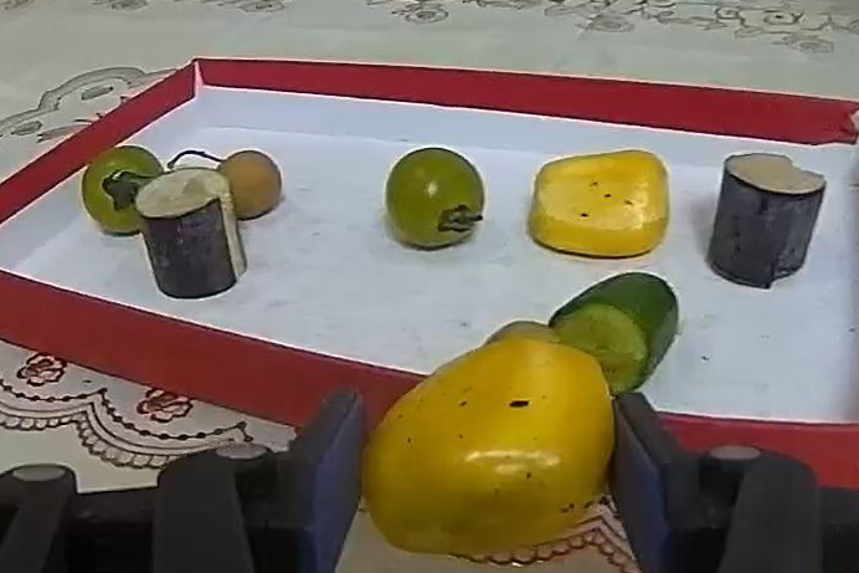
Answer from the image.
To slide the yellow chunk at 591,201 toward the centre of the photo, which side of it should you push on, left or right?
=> Right.
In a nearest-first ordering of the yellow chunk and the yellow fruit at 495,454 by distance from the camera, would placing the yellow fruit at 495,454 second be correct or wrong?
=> Wrong.
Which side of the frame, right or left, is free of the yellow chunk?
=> Left.
